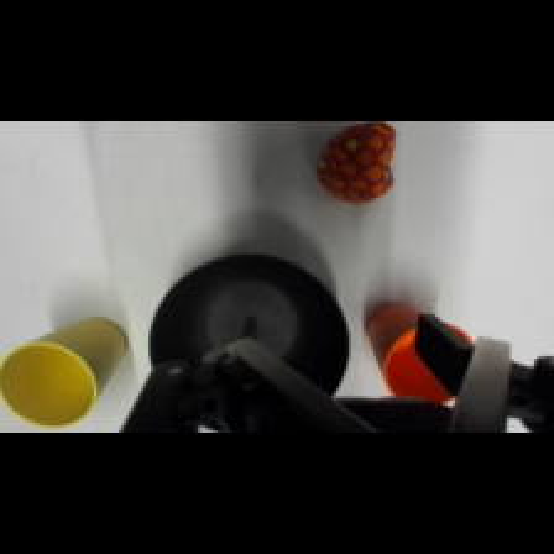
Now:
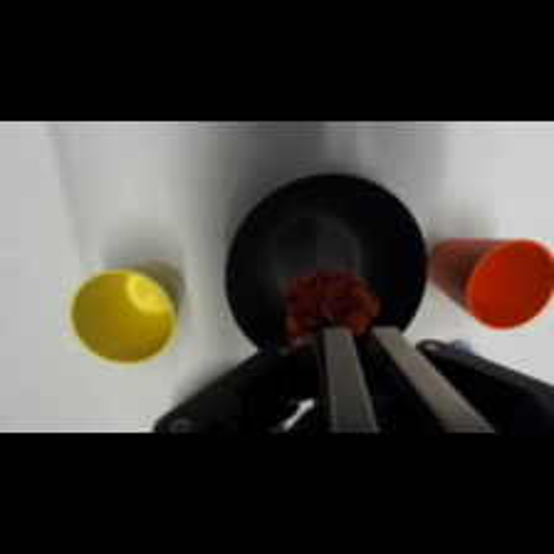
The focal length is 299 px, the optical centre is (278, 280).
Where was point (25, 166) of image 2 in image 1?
out of view
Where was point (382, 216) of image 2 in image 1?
[310, 289]
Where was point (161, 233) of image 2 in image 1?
[106, 292]
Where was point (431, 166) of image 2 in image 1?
[370, 235]
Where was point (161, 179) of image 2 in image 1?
[105, 243]
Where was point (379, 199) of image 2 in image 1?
[303, 276]
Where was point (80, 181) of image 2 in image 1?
[28, 243]
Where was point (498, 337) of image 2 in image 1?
hidden
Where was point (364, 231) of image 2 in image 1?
[300, 297]
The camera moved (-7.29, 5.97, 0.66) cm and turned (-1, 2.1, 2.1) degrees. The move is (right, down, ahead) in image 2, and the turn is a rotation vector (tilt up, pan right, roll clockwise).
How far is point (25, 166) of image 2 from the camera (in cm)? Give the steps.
Same point in image 1: out of view, so can't triangulate
Estimated depth ≈ 27.1 cm
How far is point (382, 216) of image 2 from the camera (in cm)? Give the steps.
Same point in image 1: (310, 289)
Lens distortion: small
With the camera's turn undone = (310, 289) rotated by (1, -2.1, -2.1) degrees = (299, 283)
Parallax in x = 299 − 382 = -83 px
Pixels from centre = 299 − 278 = 21 px
Depth = (focal length × move right − pixels from centre × move ahead) / parallax = (299 × (-7.29) − 21 × 0.66) / (-83) = (-2179.71 − 13.86) / (-83) = -2193.57 / (-83) = 26.4 cm
